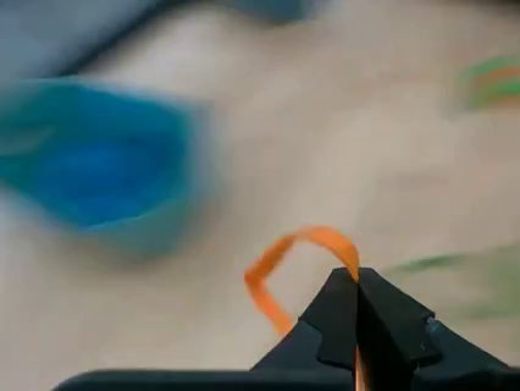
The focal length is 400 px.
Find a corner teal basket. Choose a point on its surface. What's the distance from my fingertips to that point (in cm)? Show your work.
Where the fingertips would meet: at (352, 293), depth ≈ 11.0 cm
Corner teal basket: at (94, 150), depth ≈ 28.2 cm
Forward = object depth - fingertip depth = 28.2 - 11.0 = 17.2 cm
Right of the fingertips ≈ -16.9 cm
Down from the fingertips ≈ -7.1 cm
Total distance = sqrt(forward^2 + right^2 + down^2) = sqrt(17.2^2 + (-16.9)^2 + (-7.1)^2) = 25.1 cm
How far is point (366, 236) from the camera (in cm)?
28.1
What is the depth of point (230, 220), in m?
0.288
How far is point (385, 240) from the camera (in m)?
0.280
